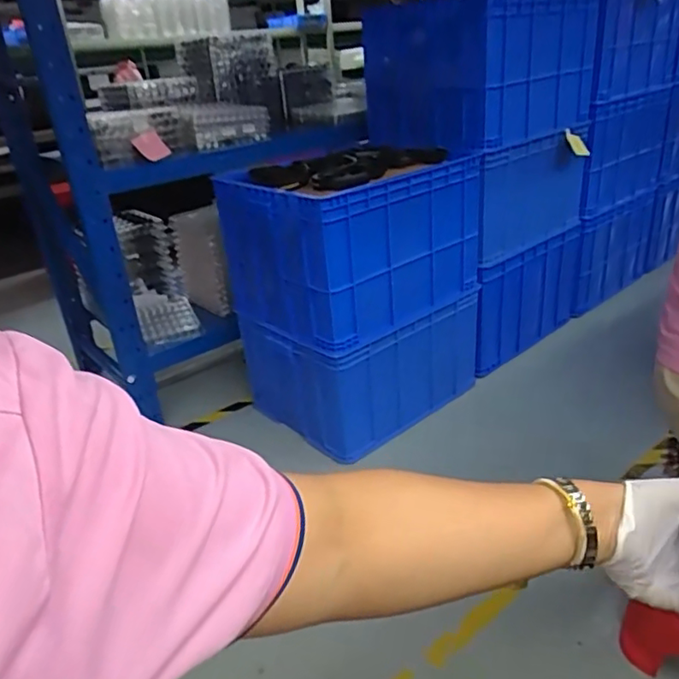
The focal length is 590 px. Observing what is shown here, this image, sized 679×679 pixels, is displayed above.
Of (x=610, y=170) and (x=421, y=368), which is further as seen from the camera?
(x=610, y=170)

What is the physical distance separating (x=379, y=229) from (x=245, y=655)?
2.996ft

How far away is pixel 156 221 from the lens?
72.71 inches

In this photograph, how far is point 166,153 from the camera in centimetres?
149.1

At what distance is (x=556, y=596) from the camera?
43.90 inches

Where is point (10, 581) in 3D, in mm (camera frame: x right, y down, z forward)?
(-93, 68, 169)

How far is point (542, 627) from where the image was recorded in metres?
1.080

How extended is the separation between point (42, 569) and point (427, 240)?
4.384 ft

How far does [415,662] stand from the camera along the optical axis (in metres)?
1.032

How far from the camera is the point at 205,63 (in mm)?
1787

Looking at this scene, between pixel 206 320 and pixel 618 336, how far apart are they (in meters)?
1.333

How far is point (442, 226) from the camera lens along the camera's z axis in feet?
4.794

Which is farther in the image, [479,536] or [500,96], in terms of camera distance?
[500,96]

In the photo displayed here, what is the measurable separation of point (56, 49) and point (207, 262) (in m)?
0.654

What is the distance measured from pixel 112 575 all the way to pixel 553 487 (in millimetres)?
303

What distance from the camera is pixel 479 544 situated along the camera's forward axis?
0.365 meters

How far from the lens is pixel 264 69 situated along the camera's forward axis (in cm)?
189.5

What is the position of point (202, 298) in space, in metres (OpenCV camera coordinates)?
(-0.417, -0.127, 1.812)

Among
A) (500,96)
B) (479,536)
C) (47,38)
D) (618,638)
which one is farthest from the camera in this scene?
(500,96)

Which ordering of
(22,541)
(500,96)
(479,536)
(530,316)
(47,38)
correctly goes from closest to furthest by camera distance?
(22,541) → (479,536) → (47,38) → (500,96) → (530,316)

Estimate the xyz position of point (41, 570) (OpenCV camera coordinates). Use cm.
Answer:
(-8.9, 6.9, 17.9)

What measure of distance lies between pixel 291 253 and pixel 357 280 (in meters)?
0.162

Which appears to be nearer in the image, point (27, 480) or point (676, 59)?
point (27, 480)
